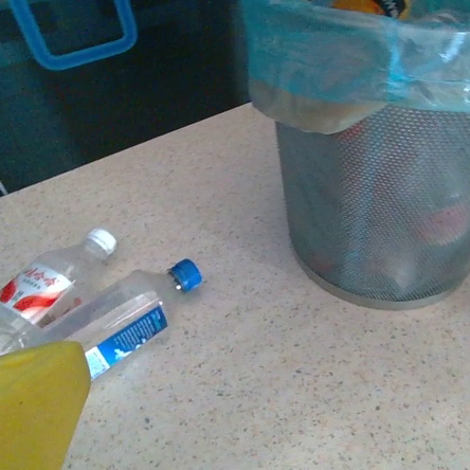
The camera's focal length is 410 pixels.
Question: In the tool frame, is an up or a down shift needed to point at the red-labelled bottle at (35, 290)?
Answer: down

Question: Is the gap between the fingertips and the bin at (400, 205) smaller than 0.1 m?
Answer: no

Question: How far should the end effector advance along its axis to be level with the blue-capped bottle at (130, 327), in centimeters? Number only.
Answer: 21.0

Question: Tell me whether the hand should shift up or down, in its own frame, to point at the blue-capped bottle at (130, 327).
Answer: down

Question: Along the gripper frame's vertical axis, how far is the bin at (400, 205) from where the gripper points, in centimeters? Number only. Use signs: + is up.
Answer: -6.2

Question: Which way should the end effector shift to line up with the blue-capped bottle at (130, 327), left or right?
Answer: left

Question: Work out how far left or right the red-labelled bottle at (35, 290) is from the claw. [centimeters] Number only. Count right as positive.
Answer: -23.2

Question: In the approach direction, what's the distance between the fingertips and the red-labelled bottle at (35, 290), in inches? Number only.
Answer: 9.0

